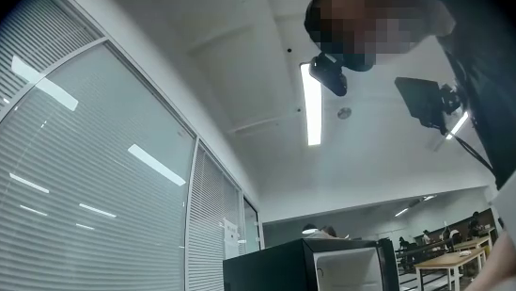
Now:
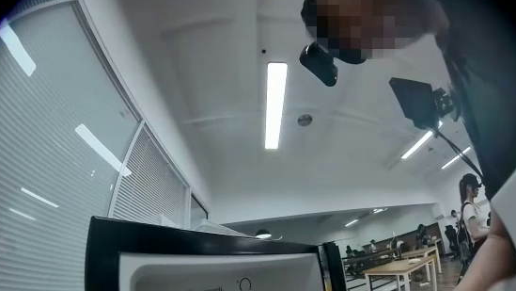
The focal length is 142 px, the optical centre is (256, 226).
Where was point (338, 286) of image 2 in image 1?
[391, 272]
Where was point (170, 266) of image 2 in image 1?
[324, 257]
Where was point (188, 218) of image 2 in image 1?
[243, 219]
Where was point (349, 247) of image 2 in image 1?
[402, 238]
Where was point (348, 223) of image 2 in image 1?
[397, 213]
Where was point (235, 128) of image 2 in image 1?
[275, 129]
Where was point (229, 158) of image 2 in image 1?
[272, 158]
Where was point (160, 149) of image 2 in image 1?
[214, 160]
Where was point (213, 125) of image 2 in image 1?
[255, 130]
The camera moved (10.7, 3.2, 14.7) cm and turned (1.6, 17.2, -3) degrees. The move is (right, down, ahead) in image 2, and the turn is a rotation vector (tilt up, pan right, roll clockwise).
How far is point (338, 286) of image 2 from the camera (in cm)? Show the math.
Same point in image 1: (391, 272)
Lens distortion: too large to triangulate
Depth: about 31.4 cm
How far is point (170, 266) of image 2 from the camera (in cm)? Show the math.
Same point in image 1: (324, 257)
Lens distortion: too large to triangulate
Depth: about 9.7 cm
